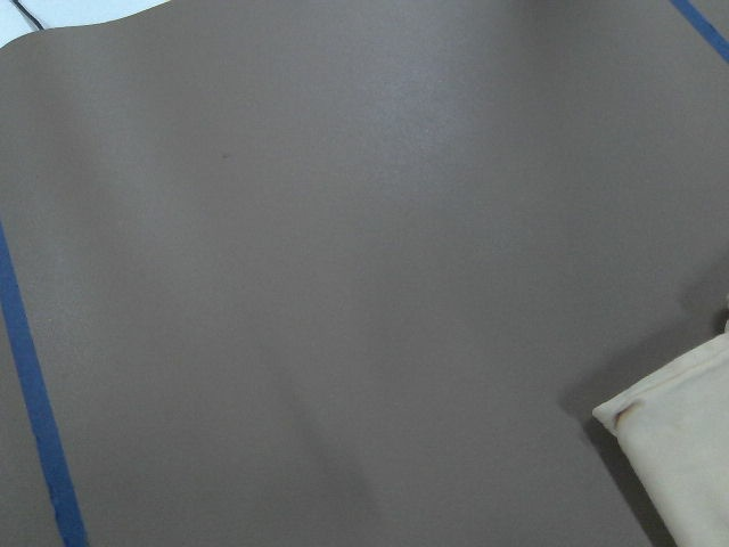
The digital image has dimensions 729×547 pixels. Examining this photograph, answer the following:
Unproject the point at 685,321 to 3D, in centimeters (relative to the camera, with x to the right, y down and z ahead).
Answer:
(14.7, 2.1, 24.3)

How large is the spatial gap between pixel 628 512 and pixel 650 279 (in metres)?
0.10

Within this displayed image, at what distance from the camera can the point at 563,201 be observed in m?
0.27

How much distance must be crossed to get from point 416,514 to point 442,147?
0.18 meters

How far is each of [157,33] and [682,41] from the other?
302 mm

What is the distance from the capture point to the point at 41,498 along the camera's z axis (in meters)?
0.22

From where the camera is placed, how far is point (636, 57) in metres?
0.30

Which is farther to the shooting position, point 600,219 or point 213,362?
point 600,219

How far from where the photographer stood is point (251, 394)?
0.770 feet

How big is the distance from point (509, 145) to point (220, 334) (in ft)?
0.57

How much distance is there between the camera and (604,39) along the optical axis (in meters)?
0.30

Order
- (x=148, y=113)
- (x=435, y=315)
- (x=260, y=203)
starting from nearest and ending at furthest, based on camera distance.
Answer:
(x=435, y=315) < (x=260, y=203) < (x=148, y=113)

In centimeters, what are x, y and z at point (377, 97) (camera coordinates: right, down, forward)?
(0.7, -9.8, 29.0)

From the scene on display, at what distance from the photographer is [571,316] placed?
0.802ft

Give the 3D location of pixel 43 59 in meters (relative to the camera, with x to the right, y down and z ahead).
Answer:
(-0.185, -0.125, 0.303)

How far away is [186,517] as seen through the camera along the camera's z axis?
0.22 metres

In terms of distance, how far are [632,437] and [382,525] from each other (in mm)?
110

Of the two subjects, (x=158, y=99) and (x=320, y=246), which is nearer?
(x=320, y=246)

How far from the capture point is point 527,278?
0.25 meters

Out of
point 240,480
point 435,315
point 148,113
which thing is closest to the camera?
point 240,480

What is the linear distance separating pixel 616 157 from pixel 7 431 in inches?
12.51

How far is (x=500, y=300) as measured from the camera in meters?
0.25

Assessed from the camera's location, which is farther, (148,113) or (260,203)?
(148,113)
